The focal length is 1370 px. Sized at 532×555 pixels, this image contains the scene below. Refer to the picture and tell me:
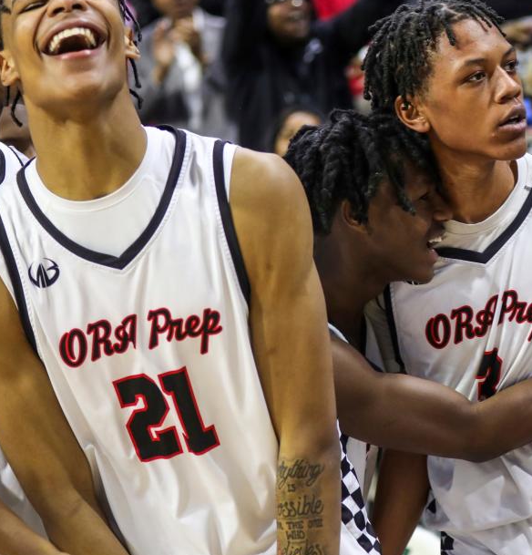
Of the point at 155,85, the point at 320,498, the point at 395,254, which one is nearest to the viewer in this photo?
the point at 320,498

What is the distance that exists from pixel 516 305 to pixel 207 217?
812mm

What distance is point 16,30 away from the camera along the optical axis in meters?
2.39

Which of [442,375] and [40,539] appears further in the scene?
[442,375]

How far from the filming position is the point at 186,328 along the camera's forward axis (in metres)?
2.32

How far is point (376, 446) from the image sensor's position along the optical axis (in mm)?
2859

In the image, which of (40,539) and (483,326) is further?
(483,326)

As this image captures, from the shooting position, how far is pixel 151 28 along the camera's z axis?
7.62m

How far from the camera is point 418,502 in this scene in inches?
118

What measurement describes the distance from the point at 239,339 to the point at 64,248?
335 millimetres

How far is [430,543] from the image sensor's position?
14.0ft

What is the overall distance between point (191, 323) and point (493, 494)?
92 centimetres

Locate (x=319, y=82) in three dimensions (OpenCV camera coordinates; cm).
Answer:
(26, -96, 683)

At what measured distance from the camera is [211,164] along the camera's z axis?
7.85 feet

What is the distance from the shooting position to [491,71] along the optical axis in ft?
9.10

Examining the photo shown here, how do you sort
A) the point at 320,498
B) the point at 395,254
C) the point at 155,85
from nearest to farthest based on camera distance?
the point at 320,498, the point at 395,254, the point at 155,85

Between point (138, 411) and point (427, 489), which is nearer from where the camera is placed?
point (138, 411)

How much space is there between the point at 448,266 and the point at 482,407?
32 centimetres

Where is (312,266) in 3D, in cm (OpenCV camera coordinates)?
(8, -2, 236)

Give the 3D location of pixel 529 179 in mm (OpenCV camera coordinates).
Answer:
(560, -209, 2917)

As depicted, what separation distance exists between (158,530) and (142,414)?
209 millimetres

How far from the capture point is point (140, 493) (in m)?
2.37

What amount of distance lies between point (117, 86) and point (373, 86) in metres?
0.80
